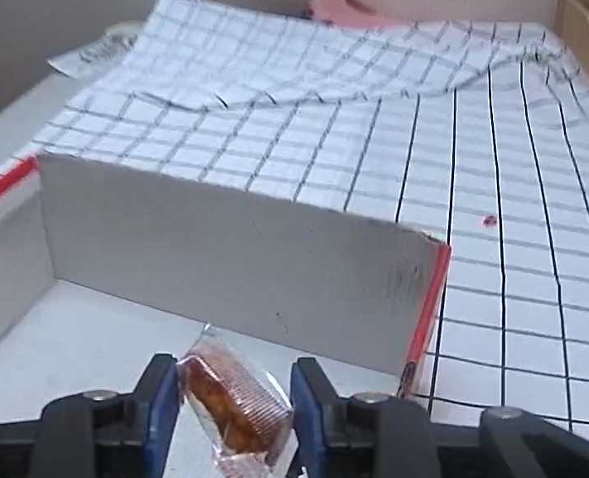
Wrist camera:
Query: Estimate the real-world distance between the point at (467,45) and the point at (548,16). I need it in centimetres. Answer in JSON.
Result: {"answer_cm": 26.8}
Query: How far away from the viewer does the point at (144,235) sit (centimetres)? Answer in JSON.
Result: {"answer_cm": 39.6}
Query: how much farther is the point at (50,50) compared to the point at (548,16)
I need it in centimetres. Answer in JSON.
Result: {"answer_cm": 15.3}
Query: From where this photo was taken, how far away is the point at (575,175) (centimetres)? Answer in JSON.
Result: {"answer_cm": 61.7}
Query: Checking: how far is the point at (323,112) from my camera right now (centimetres)? Answer in JSON.
Result: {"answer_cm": 71.7}
Query: distance from camera to the point at (467,45) (centimetres)? Answer in JSON.
Result: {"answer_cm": 84.7}
